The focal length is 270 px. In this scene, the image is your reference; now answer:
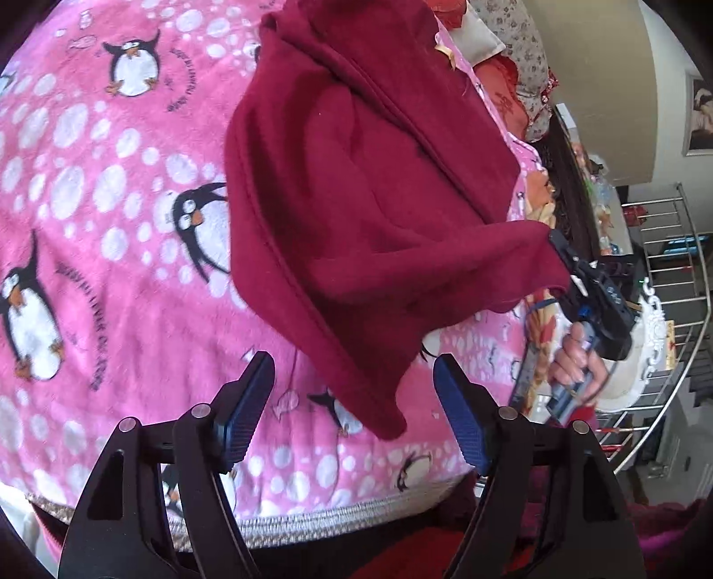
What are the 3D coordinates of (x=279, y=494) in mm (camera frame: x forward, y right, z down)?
(132, -45, 126)

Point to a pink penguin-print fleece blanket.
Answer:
(111, 222)

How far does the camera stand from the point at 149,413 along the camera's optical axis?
0.091 metres

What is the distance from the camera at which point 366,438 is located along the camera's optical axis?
0.183 meters

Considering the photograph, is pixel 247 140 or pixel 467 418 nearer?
pixel 467 418

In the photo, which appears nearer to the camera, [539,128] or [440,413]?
[440,413]

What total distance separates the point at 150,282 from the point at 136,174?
0.053m

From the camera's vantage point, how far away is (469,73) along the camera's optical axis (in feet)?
1.153

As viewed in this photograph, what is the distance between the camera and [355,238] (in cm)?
17.2

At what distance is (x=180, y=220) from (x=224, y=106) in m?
0.077

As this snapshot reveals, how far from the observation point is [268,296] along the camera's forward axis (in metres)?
0.125

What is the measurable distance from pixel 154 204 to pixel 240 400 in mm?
98

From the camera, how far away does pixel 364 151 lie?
0.628 feet

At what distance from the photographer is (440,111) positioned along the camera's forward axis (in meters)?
0.262

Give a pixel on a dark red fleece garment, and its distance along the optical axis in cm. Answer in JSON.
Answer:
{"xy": [356, 214], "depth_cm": 17.1}

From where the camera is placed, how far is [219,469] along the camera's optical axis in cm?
6.1

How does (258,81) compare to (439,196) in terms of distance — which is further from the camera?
(439,196)

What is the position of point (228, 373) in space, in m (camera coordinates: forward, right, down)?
(0.124, -0.063, 0.041)

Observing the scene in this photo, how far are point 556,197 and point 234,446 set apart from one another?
1.497 m
